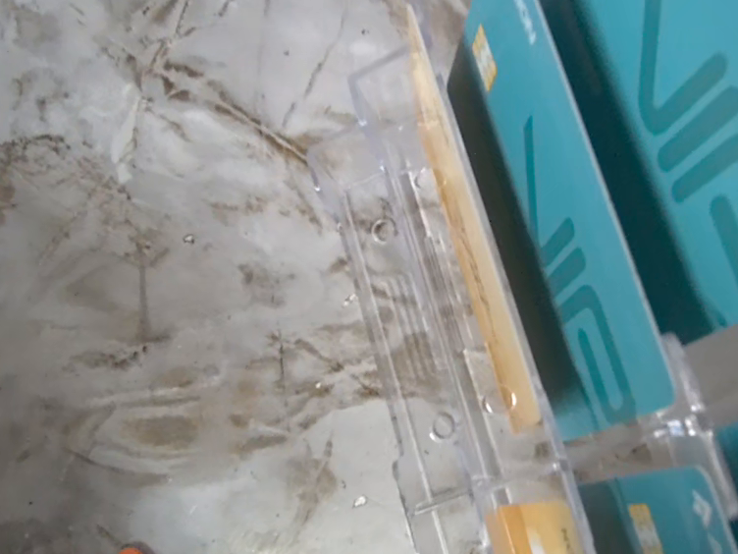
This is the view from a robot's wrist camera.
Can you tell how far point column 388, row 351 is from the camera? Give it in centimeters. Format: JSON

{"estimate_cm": 21.2}

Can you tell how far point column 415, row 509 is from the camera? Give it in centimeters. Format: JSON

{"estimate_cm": 20.0}

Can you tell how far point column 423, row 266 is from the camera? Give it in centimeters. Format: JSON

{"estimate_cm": 21.1}

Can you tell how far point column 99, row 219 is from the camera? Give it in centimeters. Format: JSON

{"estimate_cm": 26.6}

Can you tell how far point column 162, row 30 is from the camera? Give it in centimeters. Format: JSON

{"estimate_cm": 26.8}

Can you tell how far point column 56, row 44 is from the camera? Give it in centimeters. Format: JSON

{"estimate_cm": 28.7}

